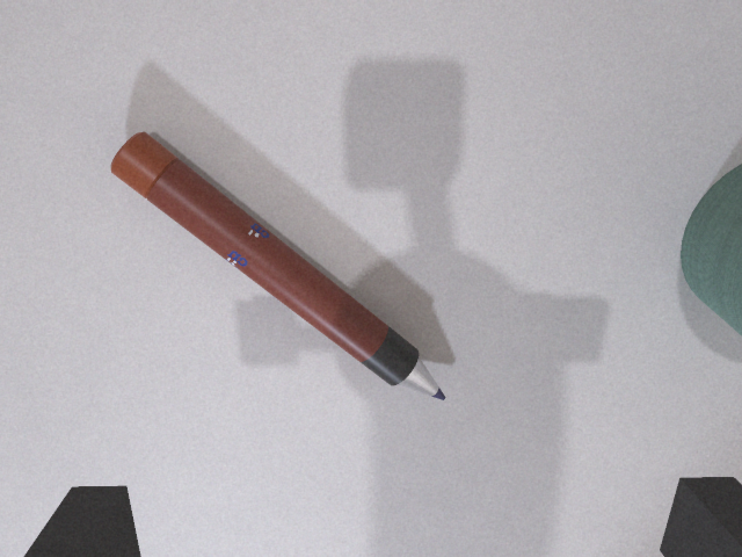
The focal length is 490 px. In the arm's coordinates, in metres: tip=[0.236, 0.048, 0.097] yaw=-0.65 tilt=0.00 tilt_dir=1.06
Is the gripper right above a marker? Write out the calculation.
Marker: at (269, 261)
Spot straight below the gripper: (367, 285)
Offset right in the image ~ -0.035 m
Offset up in the image ~ 0.016 m
Image right, in the arm's axes = (cos(yaw), sin(yaw)) = (cos(-0.65), sin(-0.65)) = (0.796, -0.605)
Image up, in the arm's axes = (-sin(yaw), cos(yaw)) = (0.605, 0.796)
Move = offset right * image right + offset up * image up = -0.035 * (0.796, -0.605) + 0.016 * (0.605, 0.796) = (-0.018, 0.034) m
New position = tip + move = (0.236, 0.048) + (-0.018, 0.034) = (0.218, 0.082) m
Length of the move = sqrt((-0.018)**2 + 0.034**2) = 0.038 m
Lined up (within 0.02 m)? 0.038 >= 0.02, so no
